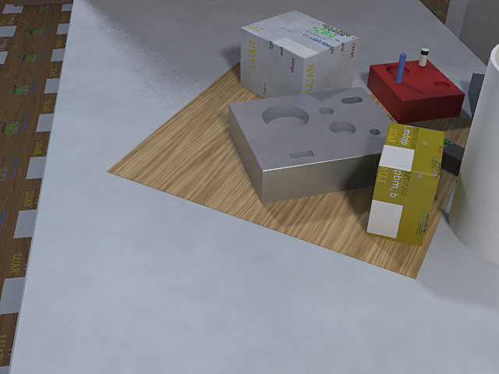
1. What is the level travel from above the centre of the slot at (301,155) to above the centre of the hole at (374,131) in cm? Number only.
8
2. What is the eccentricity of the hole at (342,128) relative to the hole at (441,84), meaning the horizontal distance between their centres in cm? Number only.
16
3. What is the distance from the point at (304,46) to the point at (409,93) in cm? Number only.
12
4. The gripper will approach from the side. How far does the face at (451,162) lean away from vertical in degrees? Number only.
0
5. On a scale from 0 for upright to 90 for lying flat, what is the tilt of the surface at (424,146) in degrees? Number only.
90
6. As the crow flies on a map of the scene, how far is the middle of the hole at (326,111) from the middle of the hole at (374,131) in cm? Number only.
6
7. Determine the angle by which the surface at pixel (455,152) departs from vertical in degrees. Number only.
88
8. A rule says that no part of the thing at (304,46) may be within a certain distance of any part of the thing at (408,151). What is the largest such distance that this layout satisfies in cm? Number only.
14
